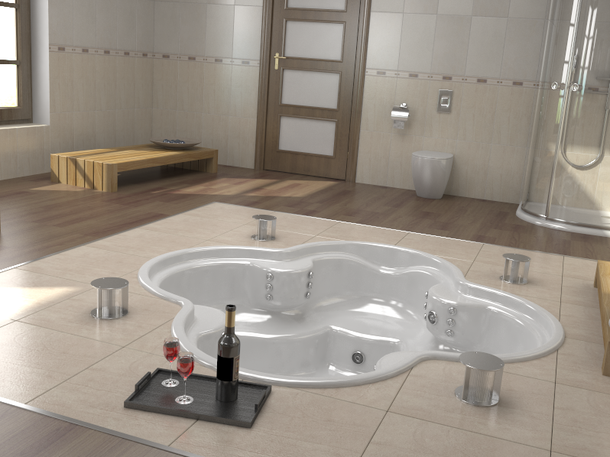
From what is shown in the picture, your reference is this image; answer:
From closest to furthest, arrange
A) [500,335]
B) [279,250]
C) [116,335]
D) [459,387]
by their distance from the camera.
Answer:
1. [459,387]
2. [116,335]
3. [500,335]
4. [279,250]

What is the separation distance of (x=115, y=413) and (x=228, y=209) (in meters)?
2.97

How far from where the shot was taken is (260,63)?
6574 mm

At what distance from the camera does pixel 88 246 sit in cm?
375

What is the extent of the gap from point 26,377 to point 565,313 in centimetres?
235

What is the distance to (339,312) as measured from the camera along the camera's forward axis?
4101mm

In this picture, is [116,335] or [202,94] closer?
[116,335]

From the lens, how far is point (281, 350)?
3.73 meters

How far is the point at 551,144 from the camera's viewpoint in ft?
16.5

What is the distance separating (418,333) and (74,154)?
3205 millimetres

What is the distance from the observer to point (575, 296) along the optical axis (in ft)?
11.4

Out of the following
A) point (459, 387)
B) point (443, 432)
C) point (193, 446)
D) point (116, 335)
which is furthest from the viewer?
point (116, 335)

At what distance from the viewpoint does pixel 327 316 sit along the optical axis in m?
4.04

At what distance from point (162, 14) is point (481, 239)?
417cm

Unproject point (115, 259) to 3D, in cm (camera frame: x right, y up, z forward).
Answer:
(-98, -16, 355)

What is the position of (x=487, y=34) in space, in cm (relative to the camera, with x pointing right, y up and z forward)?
(157, 167, 577)

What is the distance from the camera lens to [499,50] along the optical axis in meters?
5.76

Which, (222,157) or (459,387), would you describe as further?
(222,157)

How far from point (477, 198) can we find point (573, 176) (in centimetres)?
122

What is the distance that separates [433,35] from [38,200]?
355 centimetres

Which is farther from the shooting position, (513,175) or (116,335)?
(513,175)

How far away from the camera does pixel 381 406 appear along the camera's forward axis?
2193 mm

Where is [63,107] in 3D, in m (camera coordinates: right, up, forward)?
(-2.09, 1.05, 5.89)
